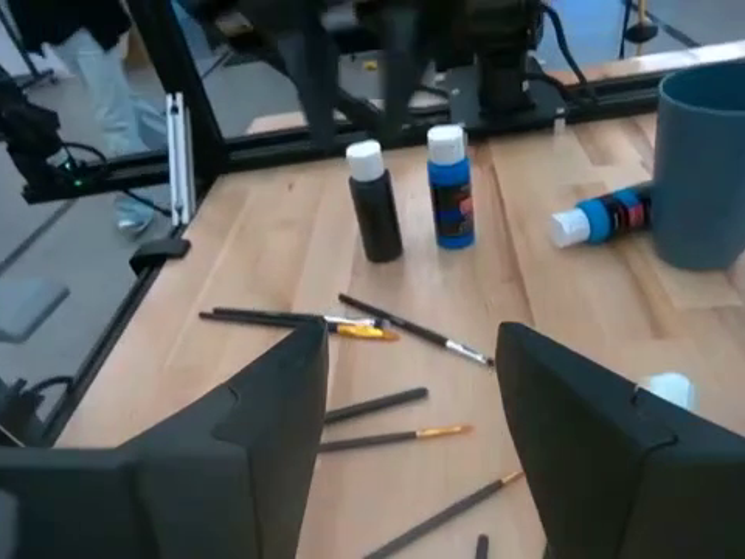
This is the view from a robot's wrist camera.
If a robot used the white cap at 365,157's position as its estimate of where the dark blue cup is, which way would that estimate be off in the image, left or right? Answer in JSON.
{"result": "left"}
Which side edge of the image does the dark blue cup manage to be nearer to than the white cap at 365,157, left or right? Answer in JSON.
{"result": "right"}
